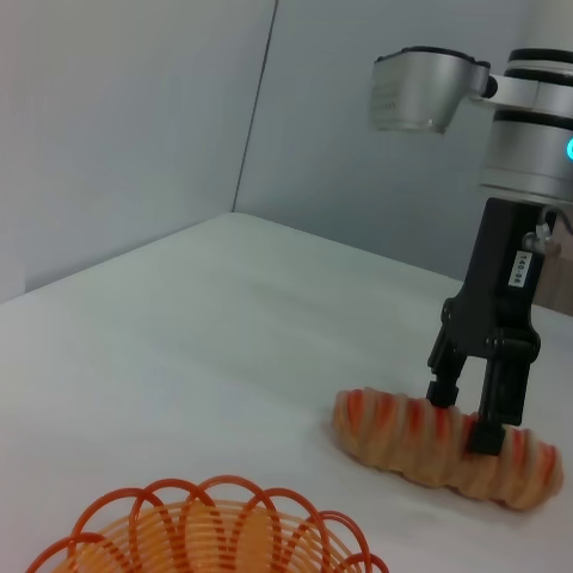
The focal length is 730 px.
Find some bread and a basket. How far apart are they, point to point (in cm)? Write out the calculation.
Bread: pixel (394, 432), depth ≈ 43.3 cm
Basket: pixel (201, 534), depth ≈ 32.4 cm
Difference across the image ≈ 11.6 cm
Depth difference = 43.3 - 32.4 = 10.9 cm
Straight-line distance = √(difference across the image² + depth difference²) = √(11.6² + 10.9²) = 15.9 cm
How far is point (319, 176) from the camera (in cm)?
86.0
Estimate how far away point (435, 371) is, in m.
0.459
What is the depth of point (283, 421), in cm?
47.8
